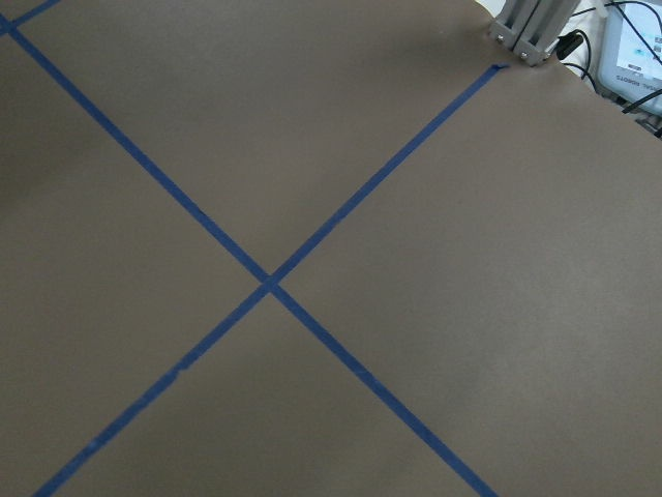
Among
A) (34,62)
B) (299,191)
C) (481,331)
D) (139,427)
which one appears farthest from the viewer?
(34,62)

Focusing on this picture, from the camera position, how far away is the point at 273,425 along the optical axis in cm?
38.0

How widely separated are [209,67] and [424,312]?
0.332m

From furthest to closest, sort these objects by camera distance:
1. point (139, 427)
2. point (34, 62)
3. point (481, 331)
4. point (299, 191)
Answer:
point (34, 62) → point (299, 191) → point (481, 331) → point (139, 427)

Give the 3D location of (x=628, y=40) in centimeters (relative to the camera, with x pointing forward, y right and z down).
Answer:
(65.4, 40.7, -28.3)

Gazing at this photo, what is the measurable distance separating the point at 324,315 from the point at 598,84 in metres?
0.502

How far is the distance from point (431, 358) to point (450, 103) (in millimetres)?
268

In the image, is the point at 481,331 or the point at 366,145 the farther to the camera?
the point at 366,145

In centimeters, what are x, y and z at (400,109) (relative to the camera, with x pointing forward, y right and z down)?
(49.7, 7.1, -14.3)

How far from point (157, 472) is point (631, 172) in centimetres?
51.8

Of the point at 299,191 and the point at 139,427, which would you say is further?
the point at 299,191

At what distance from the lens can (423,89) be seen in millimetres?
508

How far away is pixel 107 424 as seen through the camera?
372mm

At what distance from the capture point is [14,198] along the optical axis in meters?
0.434

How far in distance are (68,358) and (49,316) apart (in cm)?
4.1

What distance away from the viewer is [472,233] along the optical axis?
452 millimetres

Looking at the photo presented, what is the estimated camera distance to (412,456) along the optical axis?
379 millimetres

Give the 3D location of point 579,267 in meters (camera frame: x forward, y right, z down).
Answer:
(0.446, 0.231, 0.019)

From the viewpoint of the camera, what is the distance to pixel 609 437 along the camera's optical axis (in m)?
0.393

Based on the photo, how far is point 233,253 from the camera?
0.429 metres

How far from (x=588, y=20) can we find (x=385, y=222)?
1.634 feet

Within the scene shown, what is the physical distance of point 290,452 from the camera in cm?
37.3
